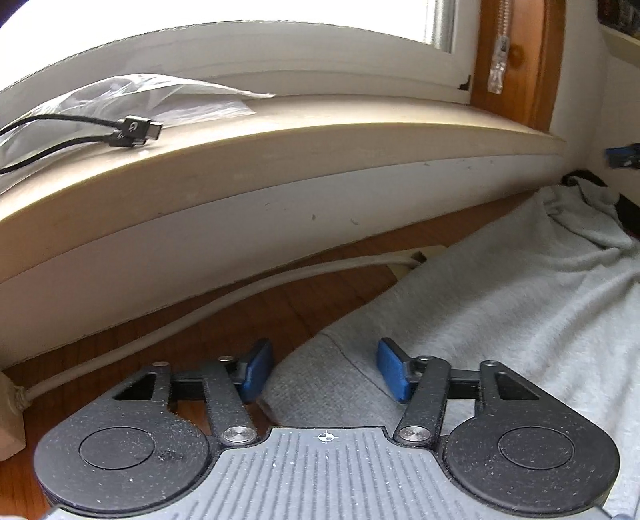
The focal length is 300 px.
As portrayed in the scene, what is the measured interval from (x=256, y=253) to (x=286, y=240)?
0.02 m

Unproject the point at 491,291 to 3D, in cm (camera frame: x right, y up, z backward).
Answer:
(12.1, -1.3, -19.4)

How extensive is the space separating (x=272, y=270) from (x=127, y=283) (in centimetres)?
10.8

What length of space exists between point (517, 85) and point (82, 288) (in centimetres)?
51.8

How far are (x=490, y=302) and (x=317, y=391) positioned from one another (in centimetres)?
13.4

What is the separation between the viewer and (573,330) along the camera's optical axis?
0.16 metres

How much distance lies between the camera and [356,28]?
8.99 inches

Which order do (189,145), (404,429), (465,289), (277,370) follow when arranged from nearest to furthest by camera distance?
1. (404,429)
2. (189,145)
3. (277,370)
4. (465,289)

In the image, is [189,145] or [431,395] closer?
[431,395]

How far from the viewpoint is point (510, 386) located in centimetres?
7.9

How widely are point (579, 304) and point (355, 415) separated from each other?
208 mm

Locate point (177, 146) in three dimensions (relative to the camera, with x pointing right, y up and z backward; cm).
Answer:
(-6.5, 5.6, -11.2)

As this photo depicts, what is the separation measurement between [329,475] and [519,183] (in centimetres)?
48.3

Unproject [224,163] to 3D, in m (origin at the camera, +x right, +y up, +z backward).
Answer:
(-0.045, 0.049, -0.122)

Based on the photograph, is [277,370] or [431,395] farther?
[277,370]

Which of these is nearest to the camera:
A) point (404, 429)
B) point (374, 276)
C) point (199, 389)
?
point (404, 429)

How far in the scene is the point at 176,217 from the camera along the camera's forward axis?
160 millimetres

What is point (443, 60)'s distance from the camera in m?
0.30

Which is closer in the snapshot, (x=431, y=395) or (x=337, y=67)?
(x=431, y=395)

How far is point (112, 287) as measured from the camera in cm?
15.5

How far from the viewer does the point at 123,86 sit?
127 millimetres

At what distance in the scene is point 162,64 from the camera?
0.542ft

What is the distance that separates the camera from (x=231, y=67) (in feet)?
0.65
